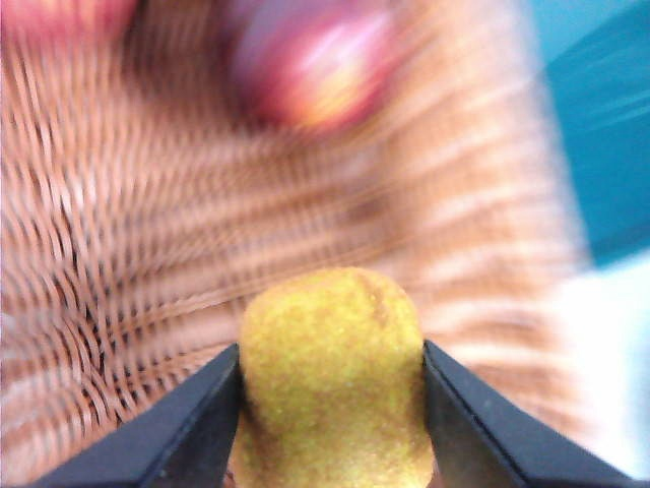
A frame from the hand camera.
How far off is the golden oval fruit at (x=331, y=391) from whoever took this picture?
0.105 metres.
How far does the camera sit from the red-yellow fruit at (x=310, y=65)?
0.146 metres.
between the surface at (x=50, y=247) and the surface at (x=621, y=345) which is further from camera
The surface at (x=621, y=345).
Tell me how far it is between the red-yellow fruit at (x=310, y=65) and the golden oval fruit at (x=331, y=391).
0.099 metres.
How far are the surface at (x=621, y=345) and the surface at (x=232, y=229) from each other?
0.187 metres.
Which object, the surface at (x=445, y=31) or the surface at (x=232, y=229), has more distance to the camera?
The surface at (x=232, y=229).
